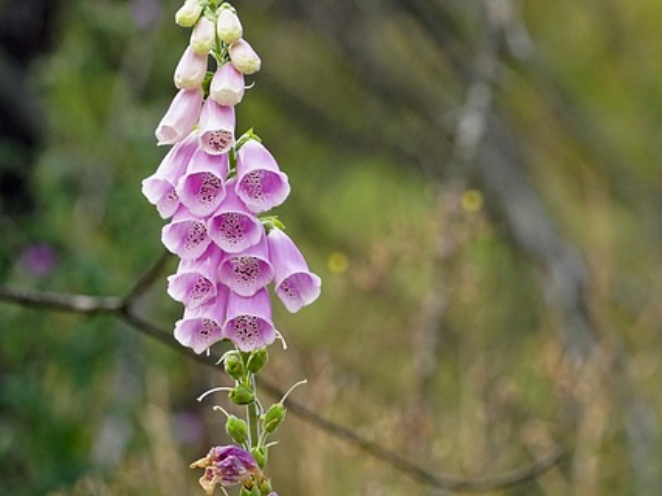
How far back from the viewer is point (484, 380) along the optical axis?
318 centimetres

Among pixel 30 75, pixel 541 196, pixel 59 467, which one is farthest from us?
pixel 541 196

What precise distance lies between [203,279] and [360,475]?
1934 millimetres

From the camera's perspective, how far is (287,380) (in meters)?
3.35

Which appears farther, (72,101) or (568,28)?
(568,28)

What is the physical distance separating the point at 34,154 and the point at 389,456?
6.96 feet

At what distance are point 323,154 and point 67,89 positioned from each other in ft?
5.40

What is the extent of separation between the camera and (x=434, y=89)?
16.3ft

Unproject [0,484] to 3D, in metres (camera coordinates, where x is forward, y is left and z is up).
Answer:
(3.46, 0.81, -0.58)

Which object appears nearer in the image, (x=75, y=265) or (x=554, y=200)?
(x=75, y=265)

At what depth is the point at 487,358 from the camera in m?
4.21

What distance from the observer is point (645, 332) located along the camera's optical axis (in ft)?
14.5

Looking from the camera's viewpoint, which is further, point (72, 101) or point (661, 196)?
point (661, 196)

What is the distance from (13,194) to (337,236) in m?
1.36

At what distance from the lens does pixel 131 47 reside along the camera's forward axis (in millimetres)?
3808

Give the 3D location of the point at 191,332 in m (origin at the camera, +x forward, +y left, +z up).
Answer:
(1.35, 0.14, -0.08)

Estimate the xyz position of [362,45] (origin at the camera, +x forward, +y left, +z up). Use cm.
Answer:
(435, -10, 64)

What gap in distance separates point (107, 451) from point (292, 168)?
1986 mm

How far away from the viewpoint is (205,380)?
184 inches

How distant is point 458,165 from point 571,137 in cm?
175

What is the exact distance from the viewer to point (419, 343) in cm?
295

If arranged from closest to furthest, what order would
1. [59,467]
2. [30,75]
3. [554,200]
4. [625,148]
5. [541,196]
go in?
[59,467] < [30,75] < [541,196] < [554,200] < [625,148]

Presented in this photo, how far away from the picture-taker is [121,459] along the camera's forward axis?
3.45 metres
